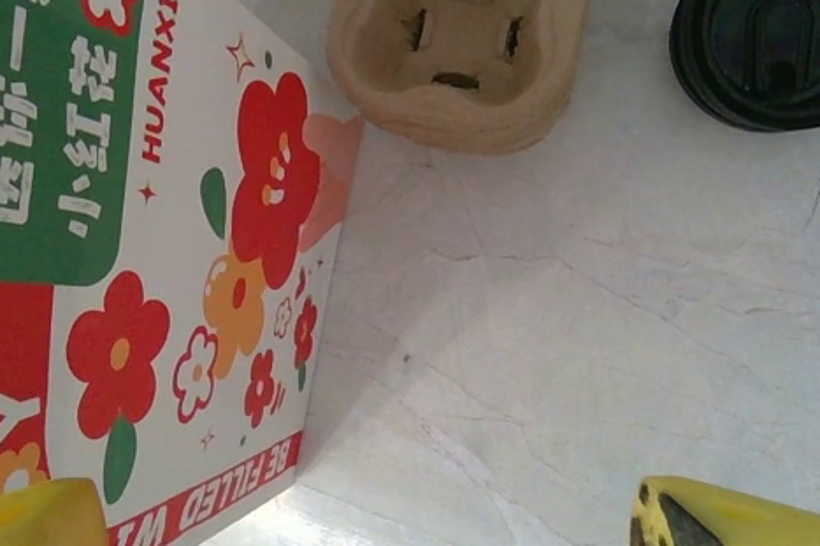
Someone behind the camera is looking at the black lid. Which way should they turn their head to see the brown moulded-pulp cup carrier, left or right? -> left
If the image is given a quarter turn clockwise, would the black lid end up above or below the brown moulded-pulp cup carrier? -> below
